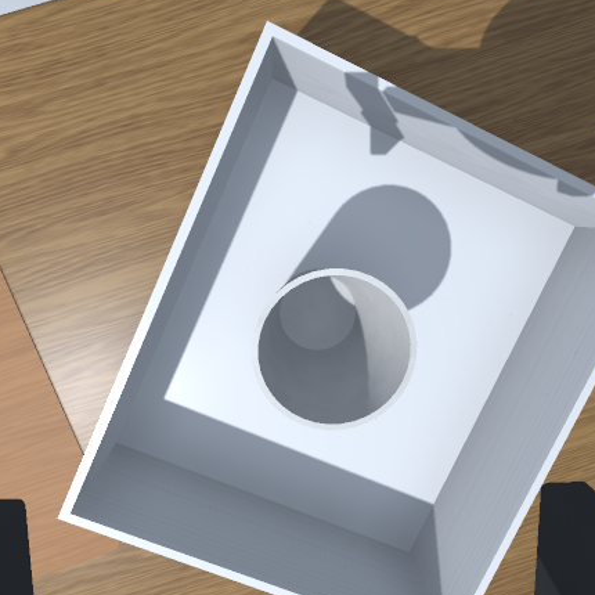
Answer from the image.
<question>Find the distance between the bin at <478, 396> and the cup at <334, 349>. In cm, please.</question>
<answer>10 cm.</answer>
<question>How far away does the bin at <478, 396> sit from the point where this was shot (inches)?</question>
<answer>13 in.</answer>
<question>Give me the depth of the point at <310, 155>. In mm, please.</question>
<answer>308 mm.</answer>
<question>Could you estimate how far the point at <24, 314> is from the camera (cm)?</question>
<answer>32 cm.</answer>
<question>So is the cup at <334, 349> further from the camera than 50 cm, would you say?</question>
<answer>No.</answer>
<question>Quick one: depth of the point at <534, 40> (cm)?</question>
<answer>31 cm.</answer>
